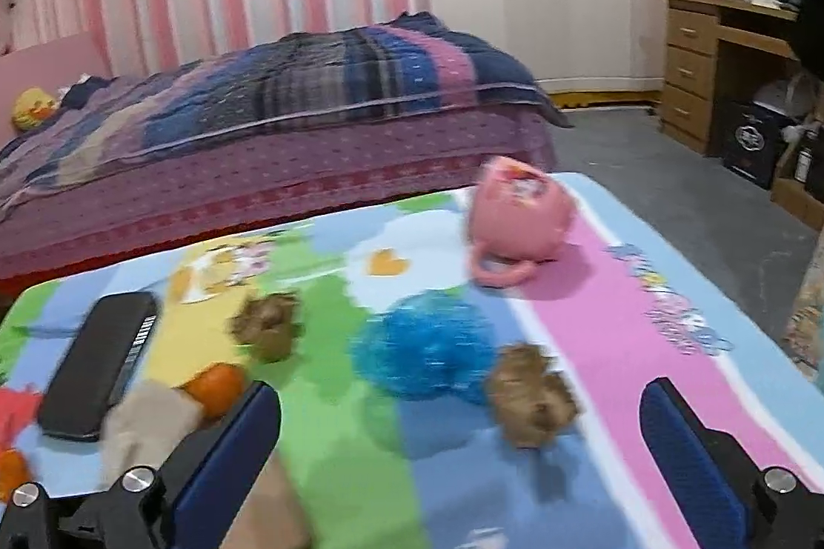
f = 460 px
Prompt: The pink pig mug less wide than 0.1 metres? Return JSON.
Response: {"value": true}

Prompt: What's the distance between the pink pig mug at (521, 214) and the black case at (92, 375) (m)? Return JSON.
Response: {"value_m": 0.359}

